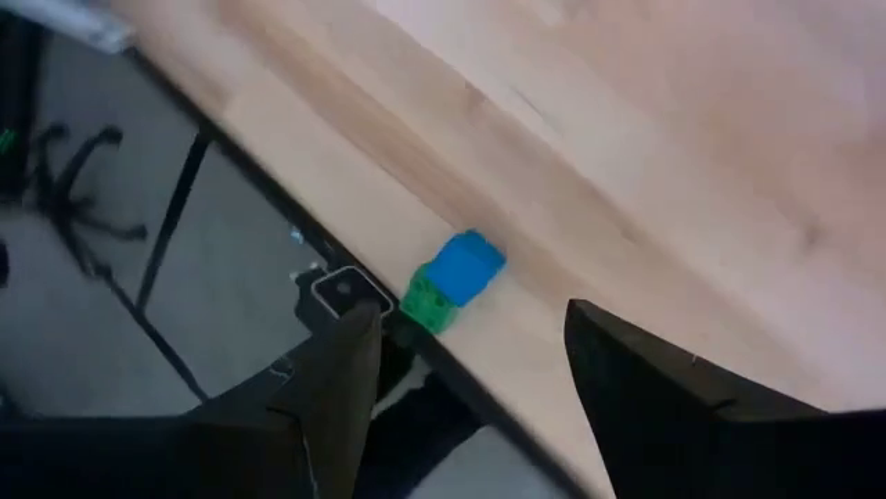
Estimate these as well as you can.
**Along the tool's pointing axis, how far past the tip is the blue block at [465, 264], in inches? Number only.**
5.4

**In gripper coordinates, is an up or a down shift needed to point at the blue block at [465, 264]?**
down

